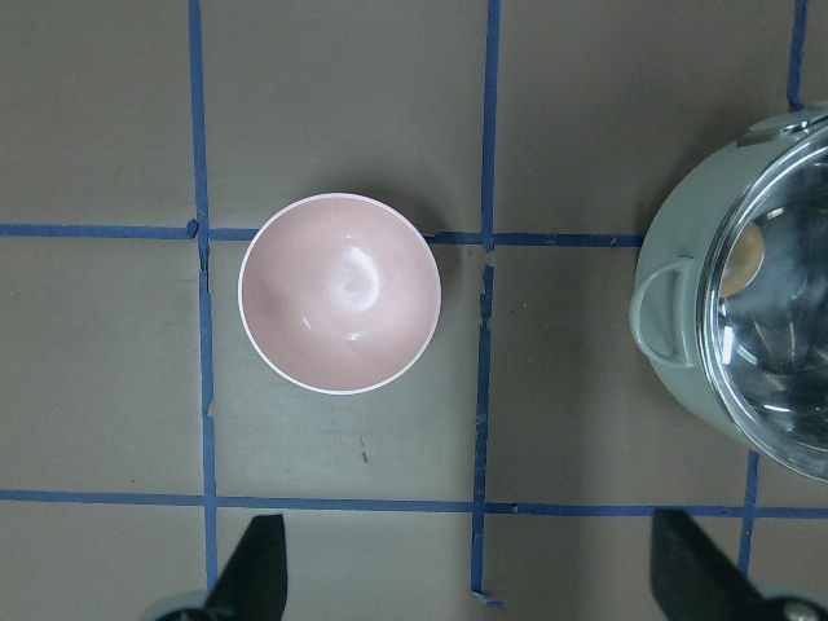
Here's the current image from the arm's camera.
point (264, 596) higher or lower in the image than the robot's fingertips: lower
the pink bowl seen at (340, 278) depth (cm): 50.1
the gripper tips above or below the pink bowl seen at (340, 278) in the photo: below
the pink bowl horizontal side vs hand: left
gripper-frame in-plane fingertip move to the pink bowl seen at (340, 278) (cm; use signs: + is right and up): [-7.9, +4.7]
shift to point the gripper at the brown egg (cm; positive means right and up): [+22.0, +6.6]
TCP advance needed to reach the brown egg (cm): 27.9
